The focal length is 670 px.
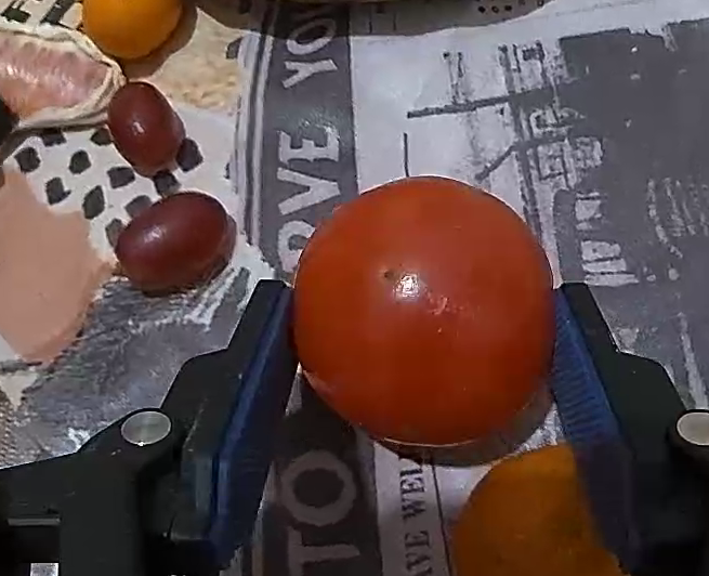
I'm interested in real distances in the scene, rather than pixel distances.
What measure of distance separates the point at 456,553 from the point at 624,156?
0.102 metres

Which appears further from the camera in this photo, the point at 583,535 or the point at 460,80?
the point at 460,80

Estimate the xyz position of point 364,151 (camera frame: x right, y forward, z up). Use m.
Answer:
(0.002, 0.165, 0.034)

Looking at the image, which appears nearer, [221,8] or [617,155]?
[617,155]

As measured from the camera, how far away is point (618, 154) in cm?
15.4

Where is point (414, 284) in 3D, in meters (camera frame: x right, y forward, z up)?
(0.009, 0.102, 0.001)

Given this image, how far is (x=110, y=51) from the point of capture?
0.186 m

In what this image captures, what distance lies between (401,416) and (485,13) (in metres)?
0.123

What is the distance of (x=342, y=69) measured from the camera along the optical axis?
0.574ft

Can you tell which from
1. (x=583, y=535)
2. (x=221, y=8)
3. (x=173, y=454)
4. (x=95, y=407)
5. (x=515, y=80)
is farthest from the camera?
(x=221, y=8)

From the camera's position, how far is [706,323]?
5.31 inches

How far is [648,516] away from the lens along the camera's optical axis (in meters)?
0.071

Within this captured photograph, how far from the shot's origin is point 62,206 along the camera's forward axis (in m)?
0.178

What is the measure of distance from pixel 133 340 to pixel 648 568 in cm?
12.1

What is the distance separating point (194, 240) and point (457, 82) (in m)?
0.080

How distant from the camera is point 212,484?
0.263 feet

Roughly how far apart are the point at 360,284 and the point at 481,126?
0.078 meters

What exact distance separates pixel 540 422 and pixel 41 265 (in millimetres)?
131

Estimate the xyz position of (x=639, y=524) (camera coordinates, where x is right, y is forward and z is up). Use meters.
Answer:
(0.032, 0.070, -0.029)

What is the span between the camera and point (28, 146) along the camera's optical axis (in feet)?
0.627

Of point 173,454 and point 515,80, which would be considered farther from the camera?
point 515,80

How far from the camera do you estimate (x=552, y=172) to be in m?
0.157

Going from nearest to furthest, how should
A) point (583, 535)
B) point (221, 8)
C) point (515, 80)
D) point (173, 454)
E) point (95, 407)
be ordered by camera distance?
point (173, 454)
point (583, 535)
point (95, 407)
point (515, 80)
point (221, 8)
